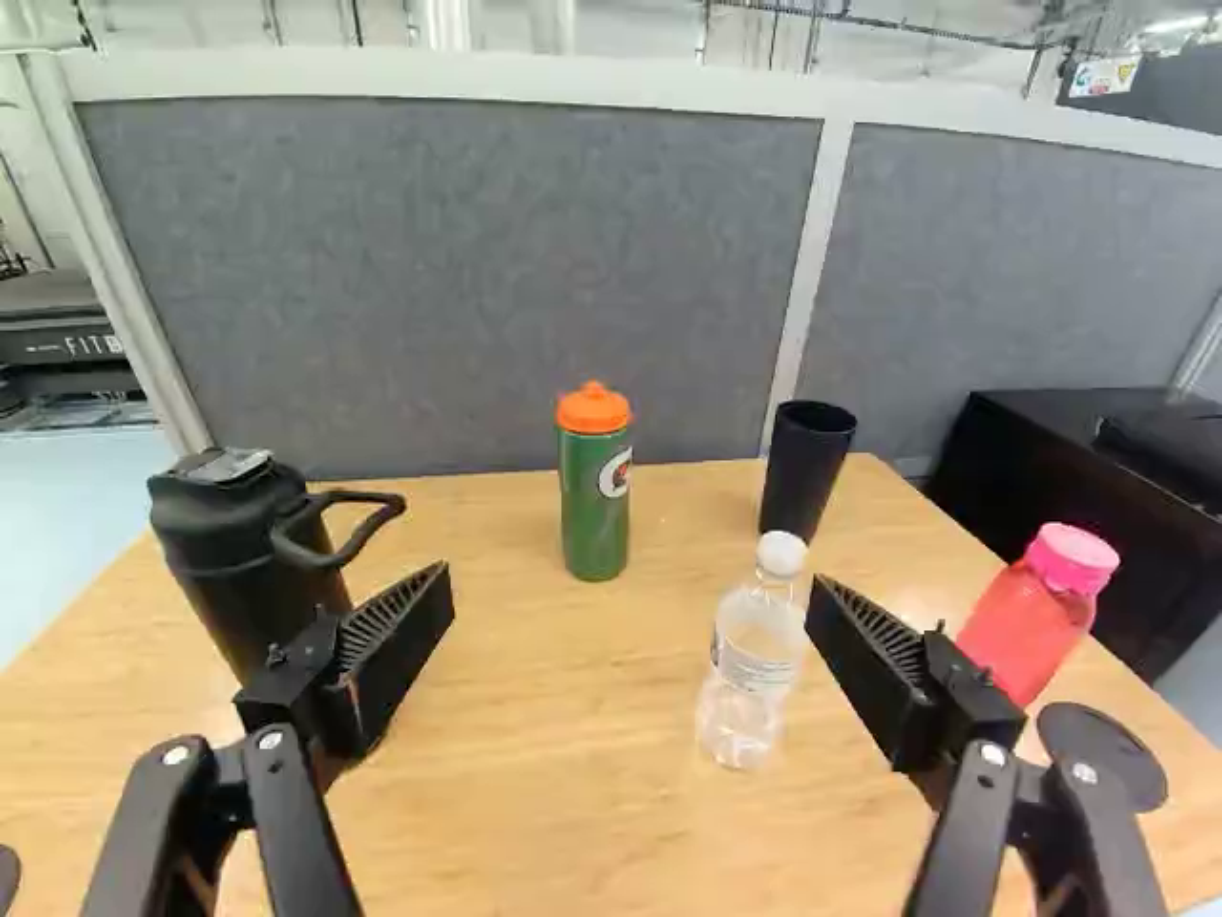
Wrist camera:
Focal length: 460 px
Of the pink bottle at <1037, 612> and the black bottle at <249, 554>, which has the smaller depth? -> black bottle
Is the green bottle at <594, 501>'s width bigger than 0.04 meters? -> yes
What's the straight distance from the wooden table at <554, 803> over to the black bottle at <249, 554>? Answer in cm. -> 26.3
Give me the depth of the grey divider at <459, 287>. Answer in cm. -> 59.5
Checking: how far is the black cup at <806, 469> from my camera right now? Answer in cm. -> 51.2
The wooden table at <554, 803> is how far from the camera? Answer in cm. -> 33.3
